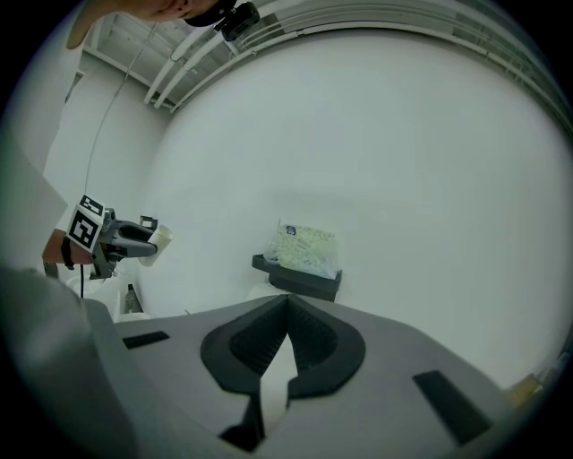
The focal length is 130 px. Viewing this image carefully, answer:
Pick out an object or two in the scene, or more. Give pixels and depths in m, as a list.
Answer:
- holder (302, 282): 0.212 m
- packet (309, 248): 0.236 m

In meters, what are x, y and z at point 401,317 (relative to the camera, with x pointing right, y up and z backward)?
(0.248, -0.197, -0.211)

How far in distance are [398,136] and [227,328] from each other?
0.47m

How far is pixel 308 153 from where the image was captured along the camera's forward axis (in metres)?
0.34

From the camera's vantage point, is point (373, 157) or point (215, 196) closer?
point (373, 157)

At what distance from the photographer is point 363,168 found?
0.925 feet

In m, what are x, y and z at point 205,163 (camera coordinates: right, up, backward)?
(-0.380, 0.295, -0.529)

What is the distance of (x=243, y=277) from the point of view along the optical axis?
0.38m

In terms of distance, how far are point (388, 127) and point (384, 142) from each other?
6.0cm

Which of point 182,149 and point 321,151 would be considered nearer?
point 321,151

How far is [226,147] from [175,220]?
46.6 centimetres

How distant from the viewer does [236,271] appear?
38.8cm

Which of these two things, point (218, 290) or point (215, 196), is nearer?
point (218, 290)

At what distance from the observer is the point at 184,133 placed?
2.401 ft

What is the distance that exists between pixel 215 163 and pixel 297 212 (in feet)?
1.43

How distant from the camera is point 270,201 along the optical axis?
367 mm

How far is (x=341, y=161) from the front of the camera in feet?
1.00

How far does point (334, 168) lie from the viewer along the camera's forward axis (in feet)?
1.01
